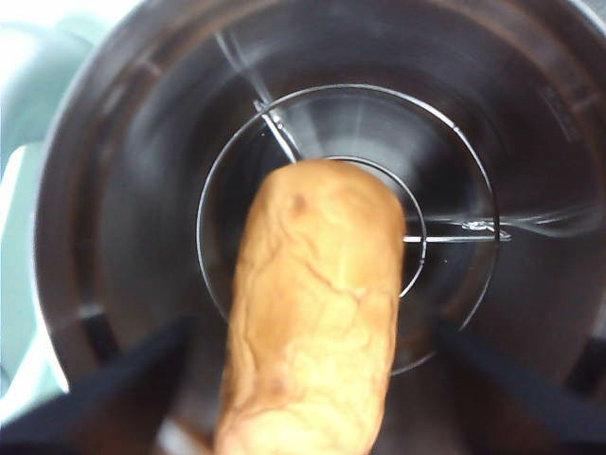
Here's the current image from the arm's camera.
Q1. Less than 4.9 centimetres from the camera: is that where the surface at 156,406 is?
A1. no

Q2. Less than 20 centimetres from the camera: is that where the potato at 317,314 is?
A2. yes

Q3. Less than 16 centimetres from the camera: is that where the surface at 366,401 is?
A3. yes

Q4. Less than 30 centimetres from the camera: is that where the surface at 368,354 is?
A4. yes

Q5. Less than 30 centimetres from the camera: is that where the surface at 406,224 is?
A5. yes

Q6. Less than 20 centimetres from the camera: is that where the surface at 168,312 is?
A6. yes

